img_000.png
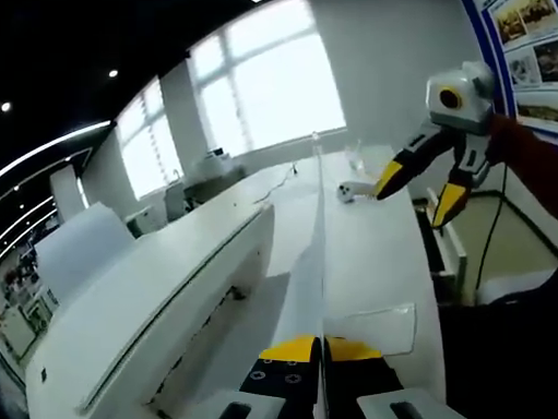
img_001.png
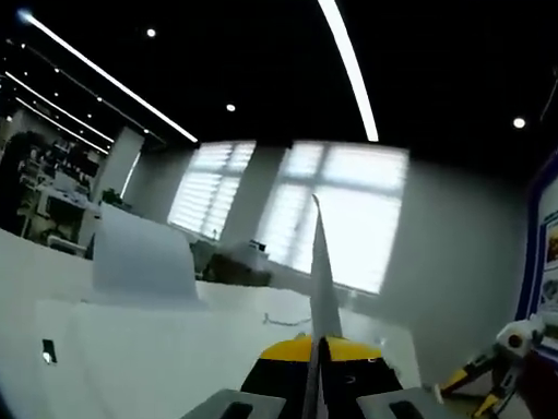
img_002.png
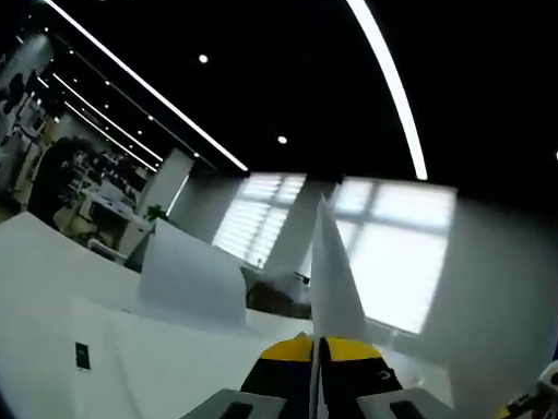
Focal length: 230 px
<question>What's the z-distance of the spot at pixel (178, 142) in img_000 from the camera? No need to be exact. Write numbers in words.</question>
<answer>Three hundred nine centimetres</answer>
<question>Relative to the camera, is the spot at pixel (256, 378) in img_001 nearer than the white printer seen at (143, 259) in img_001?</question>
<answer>Yes</answer>
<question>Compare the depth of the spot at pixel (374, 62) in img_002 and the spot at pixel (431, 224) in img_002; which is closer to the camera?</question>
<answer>The spot at pixel (374, 62) in img_002</answer>
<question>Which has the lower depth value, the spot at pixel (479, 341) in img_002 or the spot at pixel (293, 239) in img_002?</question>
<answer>The spot at pixel (479, 341) in img_002</answer>
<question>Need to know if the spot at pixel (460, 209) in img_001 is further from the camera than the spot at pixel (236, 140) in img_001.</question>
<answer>No</answer>
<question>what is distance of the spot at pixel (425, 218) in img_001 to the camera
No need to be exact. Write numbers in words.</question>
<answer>Two hundred eighteen centimetres</answer>
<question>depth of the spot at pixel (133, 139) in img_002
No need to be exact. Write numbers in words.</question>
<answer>Four hundred ninety-five centimetres</answer>
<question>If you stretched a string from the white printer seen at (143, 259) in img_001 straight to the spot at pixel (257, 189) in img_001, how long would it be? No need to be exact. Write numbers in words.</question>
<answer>Three hundred ten centimetres</answer>
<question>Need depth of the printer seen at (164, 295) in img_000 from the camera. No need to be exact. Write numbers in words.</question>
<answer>Seventeen centimetres</answer>
